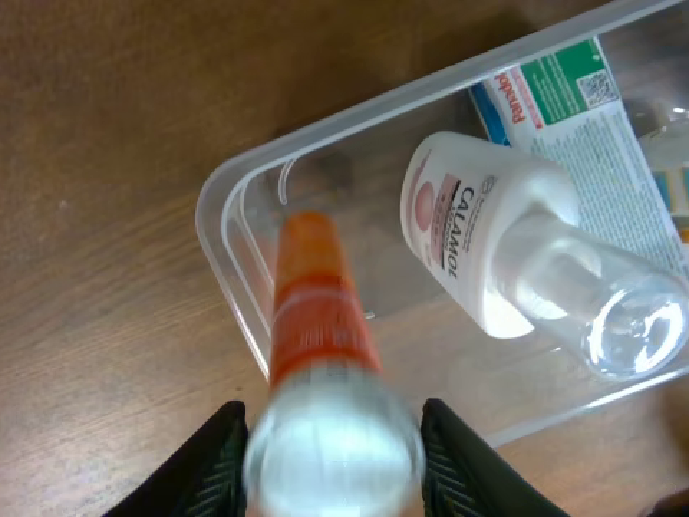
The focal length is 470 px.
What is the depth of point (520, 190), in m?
0.138
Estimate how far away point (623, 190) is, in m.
0.192
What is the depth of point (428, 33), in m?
0.217
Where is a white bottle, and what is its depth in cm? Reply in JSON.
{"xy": [527, 272], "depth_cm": 12.7}
